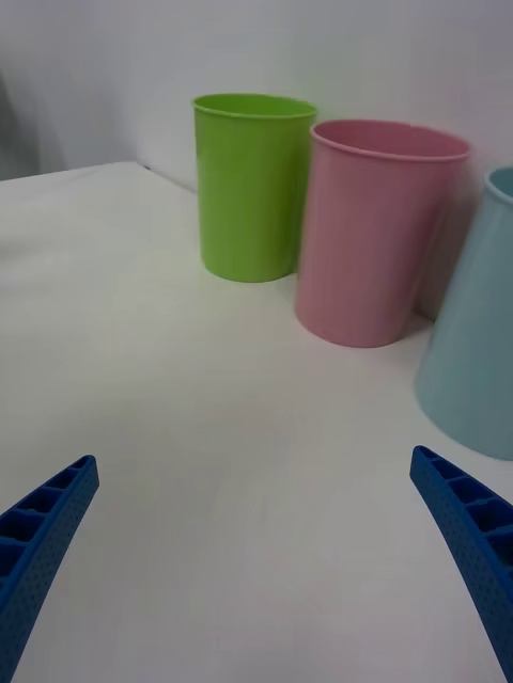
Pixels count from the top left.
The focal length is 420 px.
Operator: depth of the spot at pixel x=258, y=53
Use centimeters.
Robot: The depth is 61.6 centimeters.
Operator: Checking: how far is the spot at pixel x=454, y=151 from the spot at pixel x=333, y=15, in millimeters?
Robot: It comes to 240 millimeters.
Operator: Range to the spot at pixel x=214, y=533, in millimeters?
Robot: Close to 319 millimeters.
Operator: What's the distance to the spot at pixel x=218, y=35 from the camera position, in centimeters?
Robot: About 66.0 centimeters.
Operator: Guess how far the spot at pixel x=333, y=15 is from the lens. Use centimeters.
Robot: Roughly 50.9 centimeters from the viewpoint.
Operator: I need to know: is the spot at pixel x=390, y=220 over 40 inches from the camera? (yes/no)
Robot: No
